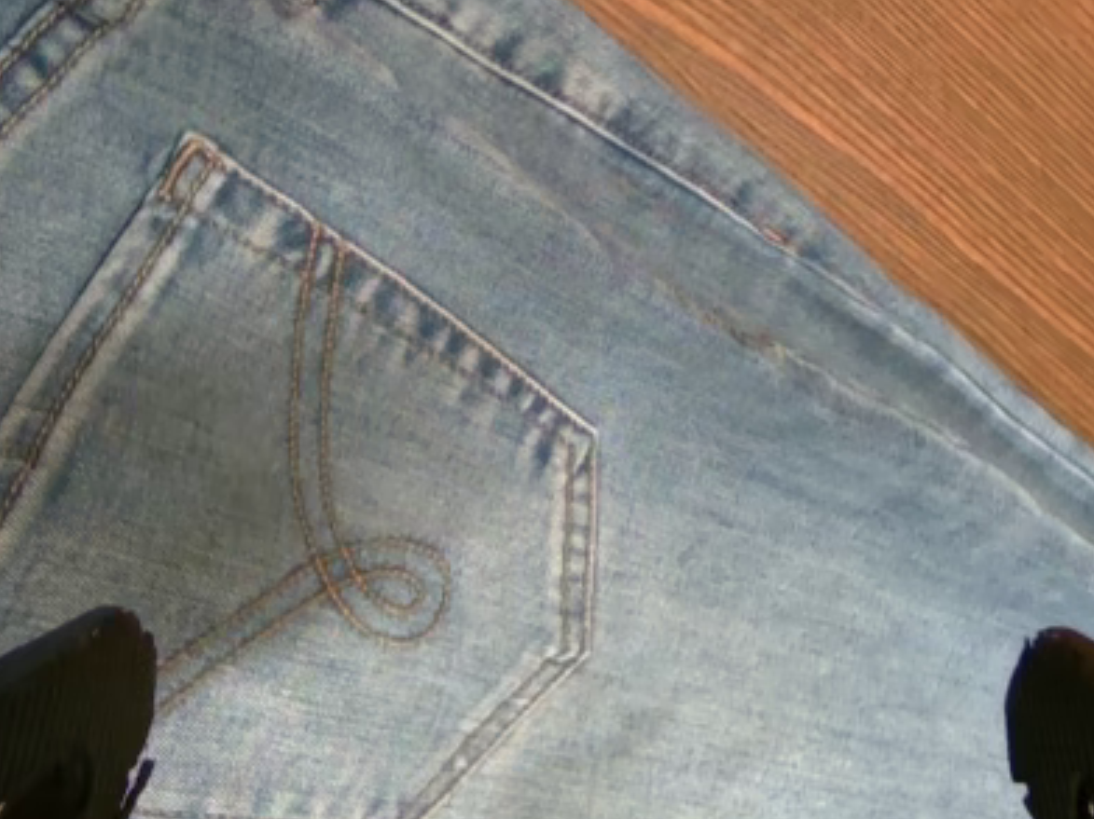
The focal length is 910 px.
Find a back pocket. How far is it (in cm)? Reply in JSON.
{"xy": [289, 473], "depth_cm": 22.2}
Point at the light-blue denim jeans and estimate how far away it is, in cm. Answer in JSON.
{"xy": [264, 317], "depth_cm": 21.8}
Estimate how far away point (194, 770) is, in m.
0.22
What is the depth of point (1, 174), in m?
0.20
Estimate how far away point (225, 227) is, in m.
0.21
